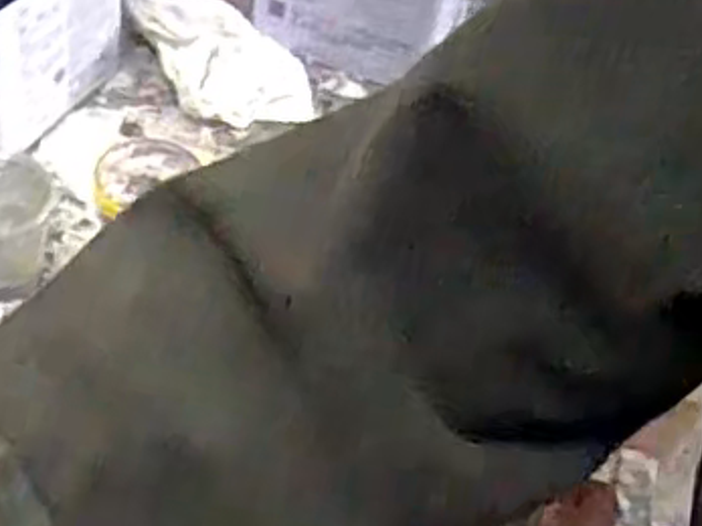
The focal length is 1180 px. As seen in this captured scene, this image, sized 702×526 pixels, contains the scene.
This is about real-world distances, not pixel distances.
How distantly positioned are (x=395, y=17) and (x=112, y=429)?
0.689m

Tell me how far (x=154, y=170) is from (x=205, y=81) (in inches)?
3.67

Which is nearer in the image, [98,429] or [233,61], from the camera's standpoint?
[98,429]

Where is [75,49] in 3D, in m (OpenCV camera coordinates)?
(-0.198, -0.154, 0.827)

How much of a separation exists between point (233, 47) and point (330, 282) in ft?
2.267

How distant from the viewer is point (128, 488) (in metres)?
0.275

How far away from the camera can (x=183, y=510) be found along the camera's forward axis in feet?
0.912

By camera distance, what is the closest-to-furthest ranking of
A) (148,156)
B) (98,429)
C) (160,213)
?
(98,429)
(160,213)
(148,156)

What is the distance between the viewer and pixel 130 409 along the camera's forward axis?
276mm

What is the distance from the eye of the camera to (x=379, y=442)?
0.936 feet

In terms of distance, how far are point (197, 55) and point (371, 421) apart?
67.2cm

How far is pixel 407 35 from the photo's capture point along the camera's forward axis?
3.034 feet

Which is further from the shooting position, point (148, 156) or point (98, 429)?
point (148, 156)

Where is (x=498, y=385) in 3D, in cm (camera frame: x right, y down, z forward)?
(3.5, 2.9, 29.5)

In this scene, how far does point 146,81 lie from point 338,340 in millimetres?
669

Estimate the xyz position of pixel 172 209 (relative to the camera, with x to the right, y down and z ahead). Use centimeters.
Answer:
(-4.7, -1.4, 30.7)

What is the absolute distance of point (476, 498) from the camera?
0.293 m

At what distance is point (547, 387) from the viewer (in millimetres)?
298

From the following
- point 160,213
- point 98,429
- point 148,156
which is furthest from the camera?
point 148,156

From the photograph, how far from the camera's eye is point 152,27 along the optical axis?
90.9 centimetres

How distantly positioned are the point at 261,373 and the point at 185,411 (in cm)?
2.0

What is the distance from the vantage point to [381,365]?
0.933 ft

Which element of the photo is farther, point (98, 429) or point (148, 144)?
point (148, 144)
